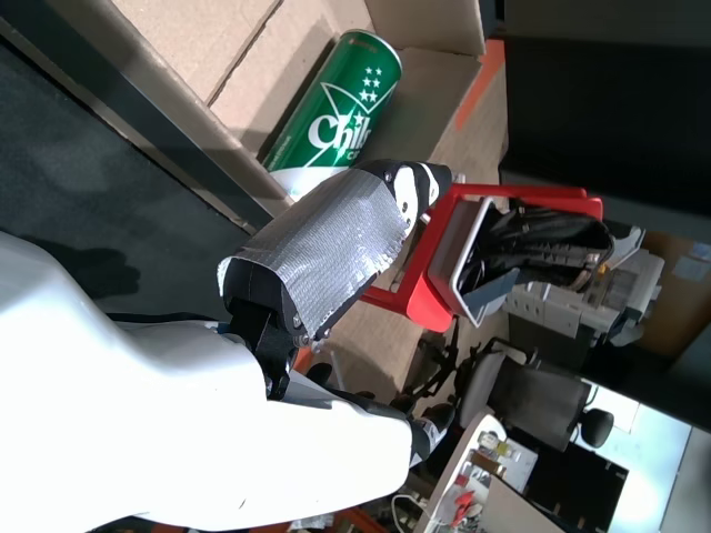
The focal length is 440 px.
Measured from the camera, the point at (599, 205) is 107.7 cm away.
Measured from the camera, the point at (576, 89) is 229.8 cm away.
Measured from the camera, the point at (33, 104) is 18.3 cm away.
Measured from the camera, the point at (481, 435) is 132.2 cm away.
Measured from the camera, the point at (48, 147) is 19.2 cm away.
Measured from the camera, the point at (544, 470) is 438.5 cm away.
